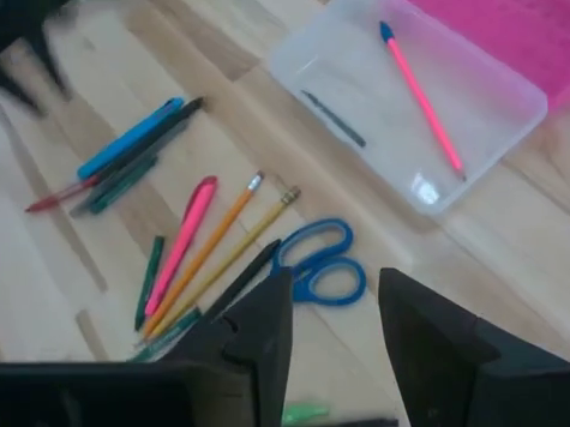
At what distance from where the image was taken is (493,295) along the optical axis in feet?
0.952

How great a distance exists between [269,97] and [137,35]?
0.203m

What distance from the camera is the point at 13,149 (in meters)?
0.458

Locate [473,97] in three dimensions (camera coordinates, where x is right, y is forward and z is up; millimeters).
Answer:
(168, 340, 103)

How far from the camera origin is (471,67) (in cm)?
33.3

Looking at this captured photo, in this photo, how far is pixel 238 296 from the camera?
339 mm

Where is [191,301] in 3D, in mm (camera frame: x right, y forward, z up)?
(-82, 343, -77)

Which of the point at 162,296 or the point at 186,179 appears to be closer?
the point at 162,296

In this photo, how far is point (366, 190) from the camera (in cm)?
34.1

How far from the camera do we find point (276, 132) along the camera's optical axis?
383 mm

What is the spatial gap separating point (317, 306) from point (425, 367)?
24.8 centimetres

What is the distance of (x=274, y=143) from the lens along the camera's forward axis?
14.93 inches

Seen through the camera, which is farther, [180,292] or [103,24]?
[103,24]

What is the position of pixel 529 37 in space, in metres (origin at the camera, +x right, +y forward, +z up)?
(0.226, 0.348, 0.162)

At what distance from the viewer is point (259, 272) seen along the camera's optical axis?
1.115ft

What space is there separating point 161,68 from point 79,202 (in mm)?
173

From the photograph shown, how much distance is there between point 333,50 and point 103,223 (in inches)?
11.39

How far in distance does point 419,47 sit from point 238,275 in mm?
275

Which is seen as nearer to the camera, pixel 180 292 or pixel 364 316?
pixel 364 316

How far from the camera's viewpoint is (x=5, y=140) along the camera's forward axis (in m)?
0.467

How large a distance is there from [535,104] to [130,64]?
1.383 feet

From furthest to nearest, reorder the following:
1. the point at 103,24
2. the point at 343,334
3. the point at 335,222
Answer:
1. the point at 103,24
2. the point at 335,222
3. the point at 343,334

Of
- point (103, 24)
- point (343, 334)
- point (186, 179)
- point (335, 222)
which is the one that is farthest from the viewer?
point (103, 24)
